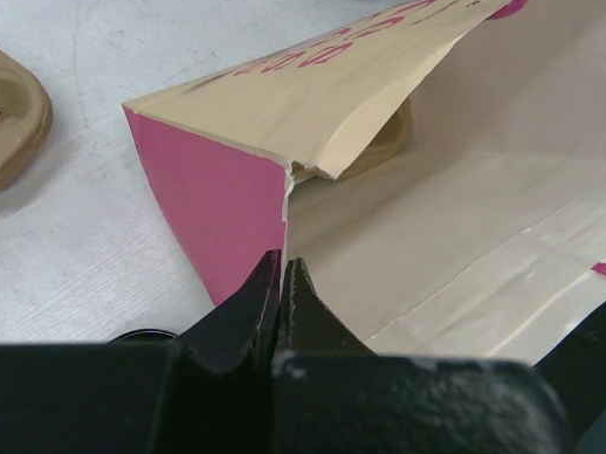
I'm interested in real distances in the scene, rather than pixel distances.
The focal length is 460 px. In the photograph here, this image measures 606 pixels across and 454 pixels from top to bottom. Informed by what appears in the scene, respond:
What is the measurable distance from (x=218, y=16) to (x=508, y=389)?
0.446 m

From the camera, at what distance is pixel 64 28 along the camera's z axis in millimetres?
382

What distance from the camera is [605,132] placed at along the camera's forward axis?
246mm

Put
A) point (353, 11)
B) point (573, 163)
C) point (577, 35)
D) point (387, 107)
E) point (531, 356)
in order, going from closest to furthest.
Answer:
point (387, 107) < point (531, 356) < point (577, 35) < point (573, 163) < point (353, 11)

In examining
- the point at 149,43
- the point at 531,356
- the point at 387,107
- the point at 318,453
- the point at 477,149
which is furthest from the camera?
the point at 149,43

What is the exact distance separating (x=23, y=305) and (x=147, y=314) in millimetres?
88

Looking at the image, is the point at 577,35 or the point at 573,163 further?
the point at 573,163

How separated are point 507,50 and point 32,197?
0.350 metres

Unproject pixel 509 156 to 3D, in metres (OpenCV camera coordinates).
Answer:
(0.138, -0.048, 0.306)

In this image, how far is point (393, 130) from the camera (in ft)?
1.221

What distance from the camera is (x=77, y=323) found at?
34.1 cm

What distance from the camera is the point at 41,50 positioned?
37.3 cm

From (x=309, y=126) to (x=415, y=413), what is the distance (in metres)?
0.099

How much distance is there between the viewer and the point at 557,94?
259 millimetres

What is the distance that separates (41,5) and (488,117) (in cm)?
37.4

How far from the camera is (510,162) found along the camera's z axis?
1.000ft

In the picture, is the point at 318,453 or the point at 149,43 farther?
the point at 149,43

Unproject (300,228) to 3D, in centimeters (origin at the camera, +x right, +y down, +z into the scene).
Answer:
(-0.2, 0.1, 35.1)

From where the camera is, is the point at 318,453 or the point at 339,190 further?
the point at 339,190

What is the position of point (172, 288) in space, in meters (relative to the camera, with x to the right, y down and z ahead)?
(-0.102, 0.048, 0.362)

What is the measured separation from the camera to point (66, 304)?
342 mm

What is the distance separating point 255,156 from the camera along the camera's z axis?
0.418ft

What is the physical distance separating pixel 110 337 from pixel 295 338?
30.6 centimetres
